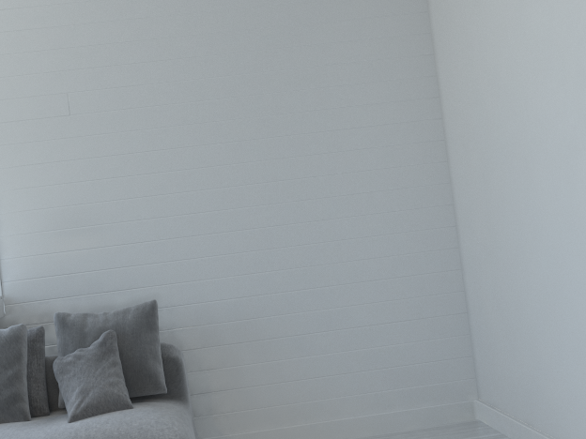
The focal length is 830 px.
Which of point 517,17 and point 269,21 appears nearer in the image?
point 517,17

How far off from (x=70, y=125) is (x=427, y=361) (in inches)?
112

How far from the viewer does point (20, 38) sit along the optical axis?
17.6ft

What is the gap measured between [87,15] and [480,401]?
3661mm

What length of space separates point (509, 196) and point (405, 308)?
1.25 m

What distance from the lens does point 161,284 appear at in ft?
17.9

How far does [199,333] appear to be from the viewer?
18.0 feet

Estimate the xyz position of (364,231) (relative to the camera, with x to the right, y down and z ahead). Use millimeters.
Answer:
(482, 79, 5647)

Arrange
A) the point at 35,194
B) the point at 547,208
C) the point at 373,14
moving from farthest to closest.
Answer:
the point at 373,14
the point at 35,194
the point at 547,208

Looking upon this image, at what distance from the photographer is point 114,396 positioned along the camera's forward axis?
4559 mm

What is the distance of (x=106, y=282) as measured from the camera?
5.40 m

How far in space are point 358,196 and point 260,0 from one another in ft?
4.84

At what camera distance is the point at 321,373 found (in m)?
5.58

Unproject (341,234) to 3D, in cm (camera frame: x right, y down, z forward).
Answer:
(32, 10, 562)

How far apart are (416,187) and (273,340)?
1415mm

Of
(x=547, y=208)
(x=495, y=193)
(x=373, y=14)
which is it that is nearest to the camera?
(x=547, y=208)

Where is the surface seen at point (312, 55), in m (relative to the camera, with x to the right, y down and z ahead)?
(0.13, -1.11, 5.63)

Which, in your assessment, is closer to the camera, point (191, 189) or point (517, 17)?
point (517, 17)

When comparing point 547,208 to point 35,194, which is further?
point 35,194

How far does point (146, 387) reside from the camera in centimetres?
486

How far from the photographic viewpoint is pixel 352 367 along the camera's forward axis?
18.4ft

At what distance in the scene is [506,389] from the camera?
5179 millimetres

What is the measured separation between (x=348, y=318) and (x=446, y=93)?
64.3 inches
